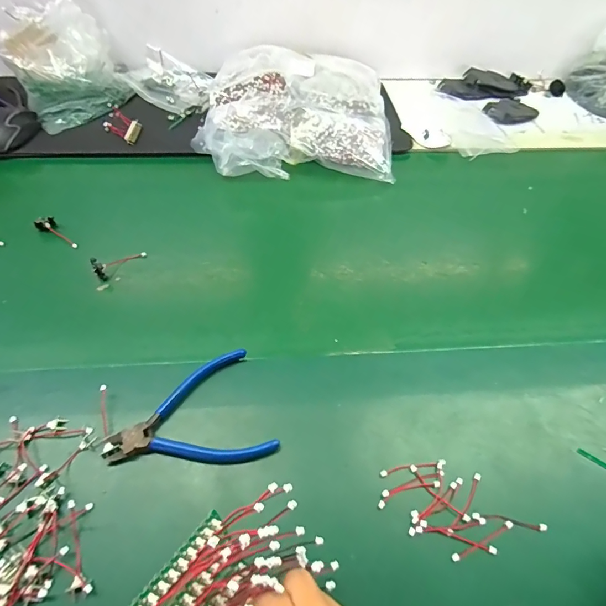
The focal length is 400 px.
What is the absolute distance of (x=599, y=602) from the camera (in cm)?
29.1

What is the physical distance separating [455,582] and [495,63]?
994 millimetres

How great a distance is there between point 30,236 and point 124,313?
167 millimetres

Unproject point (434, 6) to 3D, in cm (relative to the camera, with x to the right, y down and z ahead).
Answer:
(27.4, -61.6, 82.2)

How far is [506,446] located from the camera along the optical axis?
0.360 metres

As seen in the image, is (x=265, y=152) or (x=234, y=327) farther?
(x=234, y=327)

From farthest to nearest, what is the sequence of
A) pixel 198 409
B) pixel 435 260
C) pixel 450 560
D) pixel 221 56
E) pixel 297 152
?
pixel 221 56 > pixel 435 260 > pixel 297 152 > pixel 198 409 > pixel 450 560

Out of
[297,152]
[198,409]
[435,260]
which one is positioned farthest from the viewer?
[435,260]

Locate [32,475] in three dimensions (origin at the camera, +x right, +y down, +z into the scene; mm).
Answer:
(-223, 142, 327)

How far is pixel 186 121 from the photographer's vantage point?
70.8cm

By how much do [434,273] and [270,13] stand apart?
23.59 inches

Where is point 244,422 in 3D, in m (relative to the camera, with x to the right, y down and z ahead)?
(-0.054, 0.110, 0.364)

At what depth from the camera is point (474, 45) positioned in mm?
863

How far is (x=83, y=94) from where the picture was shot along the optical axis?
699mm

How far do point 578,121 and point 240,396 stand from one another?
83.8 centimetres

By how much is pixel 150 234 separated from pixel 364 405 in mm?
431

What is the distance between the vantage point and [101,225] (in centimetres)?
59.0

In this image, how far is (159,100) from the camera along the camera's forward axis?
75.8cm

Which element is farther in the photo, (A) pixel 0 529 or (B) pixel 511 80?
(B) pixel 511 80

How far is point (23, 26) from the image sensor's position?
2.204 ft

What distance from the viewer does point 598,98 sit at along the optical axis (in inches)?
31.44

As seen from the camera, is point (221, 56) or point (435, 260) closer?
point (435, 260)

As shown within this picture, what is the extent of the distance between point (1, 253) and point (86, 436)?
1.044 feet
